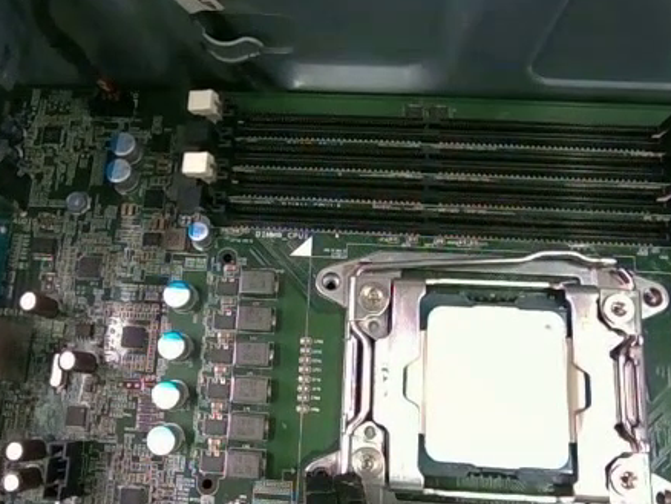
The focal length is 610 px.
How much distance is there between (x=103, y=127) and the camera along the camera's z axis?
0.642 ft

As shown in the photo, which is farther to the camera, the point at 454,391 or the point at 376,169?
the point at 376,169

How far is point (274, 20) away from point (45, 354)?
11.9 cm

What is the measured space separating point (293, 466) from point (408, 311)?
0.055m

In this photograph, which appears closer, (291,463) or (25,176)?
(291,463)

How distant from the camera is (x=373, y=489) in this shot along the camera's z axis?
0.546ft

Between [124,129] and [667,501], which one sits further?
[124,129]

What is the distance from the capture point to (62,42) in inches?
6.46

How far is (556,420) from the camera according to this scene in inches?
6.54

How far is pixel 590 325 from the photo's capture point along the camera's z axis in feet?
0.570

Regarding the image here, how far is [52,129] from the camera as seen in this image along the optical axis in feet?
0.640

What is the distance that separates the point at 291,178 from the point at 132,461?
0.096 meters

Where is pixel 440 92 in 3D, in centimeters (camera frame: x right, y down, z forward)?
(3.4, -5.2, 19.9)

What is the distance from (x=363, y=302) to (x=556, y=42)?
0.297ft

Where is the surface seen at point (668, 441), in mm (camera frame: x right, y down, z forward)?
(93, 53, 172)

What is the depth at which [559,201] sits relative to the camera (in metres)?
0.187

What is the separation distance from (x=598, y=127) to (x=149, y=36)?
5.47 inches

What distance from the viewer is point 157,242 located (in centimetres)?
18.5

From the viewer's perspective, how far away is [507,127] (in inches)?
7.61

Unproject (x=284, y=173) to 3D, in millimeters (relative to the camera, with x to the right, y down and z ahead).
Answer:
(-16, -24, 190)

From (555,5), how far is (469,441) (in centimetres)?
11.6
